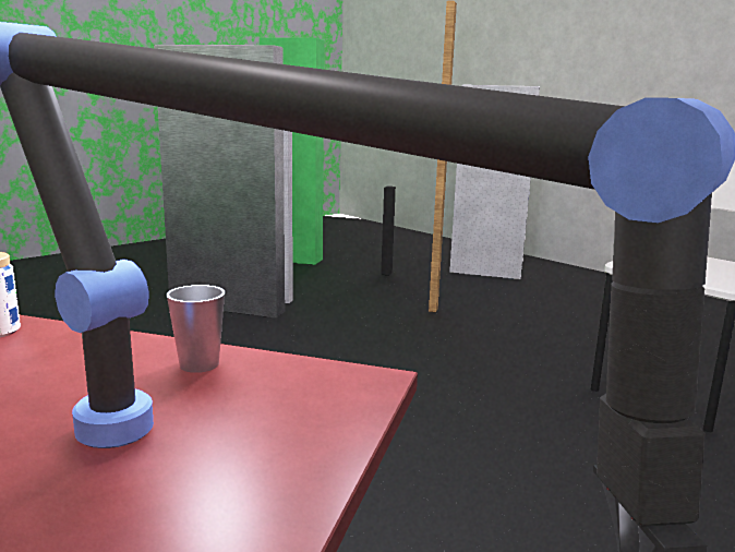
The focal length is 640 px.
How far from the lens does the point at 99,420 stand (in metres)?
0.68

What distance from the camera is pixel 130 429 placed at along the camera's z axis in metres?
0.69

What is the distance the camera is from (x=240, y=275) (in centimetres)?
291.5

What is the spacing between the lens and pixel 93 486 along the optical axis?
620 mm

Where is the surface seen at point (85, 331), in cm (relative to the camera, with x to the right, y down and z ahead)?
(-28.8, 5.6, 65.2)

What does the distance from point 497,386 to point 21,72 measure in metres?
1.94

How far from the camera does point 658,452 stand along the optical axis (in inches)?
14.08

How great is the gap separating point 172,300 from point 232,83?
0.43 m

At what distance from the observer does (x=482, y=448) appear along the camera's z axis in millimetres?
1888

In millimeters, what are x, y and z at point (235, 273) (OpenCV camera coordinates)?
(-604, -12, 2920)

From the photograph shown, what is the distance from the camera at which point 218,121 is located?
108.37 inches

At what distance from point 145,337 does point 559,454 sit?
1329 mm

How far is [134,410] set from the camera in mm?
696

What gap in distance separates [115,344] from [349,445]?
0.27 meters

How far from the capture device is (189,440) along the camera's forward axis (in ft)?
2.32

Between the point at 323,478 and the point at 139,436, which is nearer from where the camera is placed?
the point at 323,478

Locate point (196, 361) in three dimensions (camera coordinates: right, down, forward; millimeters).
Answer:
(-233, 117, 871)

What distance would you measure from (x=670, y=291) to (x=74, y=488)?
0.56 meters

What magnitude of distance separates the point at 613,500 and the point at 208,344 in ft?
1.94
